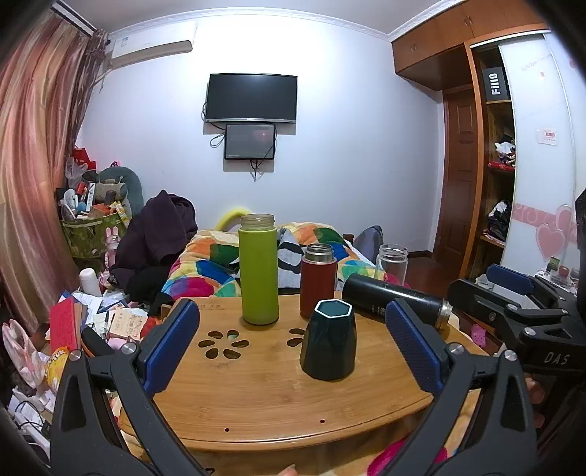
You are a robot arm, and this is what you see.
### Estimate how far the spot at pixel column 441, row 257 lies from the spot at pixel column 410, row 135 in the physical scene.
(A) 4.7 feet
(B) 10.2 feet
(A) 4.7 feet

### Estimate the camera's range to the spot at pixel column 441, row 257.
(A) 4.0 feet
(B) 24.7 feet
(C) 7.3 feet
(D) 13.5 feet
(C) 7.3 feet

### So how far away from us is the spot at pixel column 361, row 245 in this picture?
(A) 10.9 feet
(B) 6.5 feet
(B) 6.5 feet

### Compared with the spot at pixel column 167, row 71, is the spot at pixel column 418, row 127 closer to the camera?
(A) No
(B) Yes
(A) No

